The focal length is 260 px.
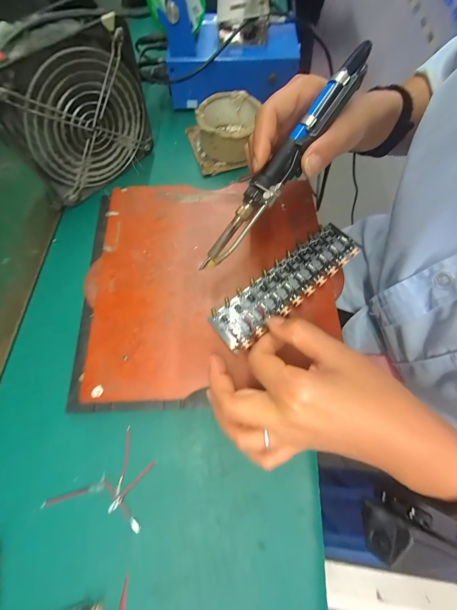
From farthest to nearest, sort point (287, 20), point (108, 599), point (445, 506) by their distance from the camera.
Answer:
point (287, 20)
point (108, 599)
point (445, 506)

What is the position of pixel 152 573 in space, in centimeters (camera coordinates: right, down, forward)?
(-6.1, 20.7, 21.3)

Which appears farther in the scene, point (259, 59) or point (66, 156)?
point (259, 59)

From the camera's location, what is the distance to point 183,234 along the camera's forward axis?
268mm

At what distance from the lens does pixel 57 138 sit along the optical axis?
239 millimetres

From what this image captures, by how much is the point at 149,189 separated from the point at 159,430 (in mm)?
253

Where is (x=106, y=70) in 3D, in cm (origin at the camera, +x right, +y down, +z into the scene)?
(-12.1, -23.2, 22.7)

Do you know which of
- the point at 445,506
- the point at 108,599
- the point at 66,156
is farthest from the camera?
the point at 66,156

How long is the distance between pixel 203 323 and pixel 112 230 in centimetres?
14.5

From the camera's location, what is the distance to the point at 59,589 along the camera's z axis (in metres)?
0.204

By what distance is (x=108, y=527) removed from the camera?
0.717 feet

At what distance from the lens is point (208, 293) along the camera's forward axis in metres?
0.250

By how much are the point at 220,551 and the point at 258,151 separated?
31.7 centimetres

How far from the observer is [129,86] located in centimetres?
25.7

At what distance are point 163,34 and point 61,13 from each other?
20.4cm

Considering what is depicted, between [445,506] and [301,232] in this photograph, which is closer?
[445,506]

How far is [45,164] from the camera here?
248mm

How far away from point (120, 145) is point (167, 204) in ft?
0.363

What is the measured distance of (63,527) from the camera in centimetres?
21.7

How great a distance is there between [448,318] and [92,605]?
13.61 inches

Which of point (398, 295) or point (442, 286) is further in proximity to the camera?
point (398, 295)

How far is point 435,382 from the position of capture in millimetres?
237

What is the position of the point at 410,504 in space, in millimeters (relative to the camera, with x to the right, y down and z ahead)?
(120, 131, 188)
